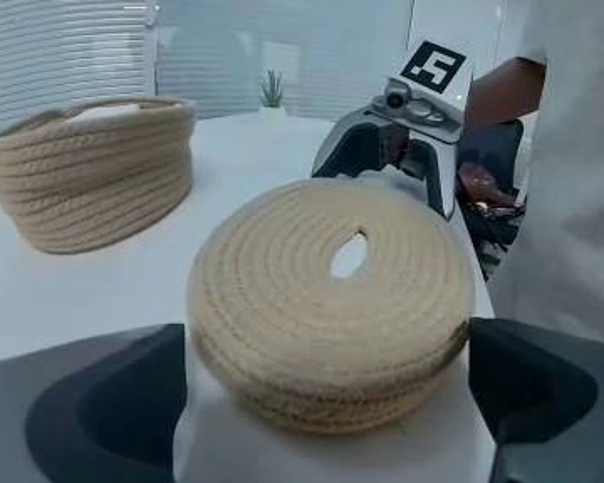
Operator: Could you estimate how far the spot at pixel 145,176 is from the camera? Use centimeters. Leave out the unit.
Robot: 17.9
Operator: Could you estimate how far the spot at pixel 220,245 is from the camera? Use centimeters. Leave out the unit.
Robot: 14.3
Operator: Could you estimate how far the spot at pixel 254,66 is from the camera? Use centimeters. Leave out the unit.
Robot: 73.5
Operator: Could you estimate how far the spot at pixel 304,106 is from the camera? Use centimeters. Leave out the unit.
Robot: 90.1
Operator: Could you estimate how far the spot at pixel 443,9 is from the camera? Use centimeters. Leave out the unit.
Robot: 88.7
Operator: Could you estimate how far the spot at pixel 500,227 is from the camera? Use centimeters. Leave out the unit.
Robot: 100.1
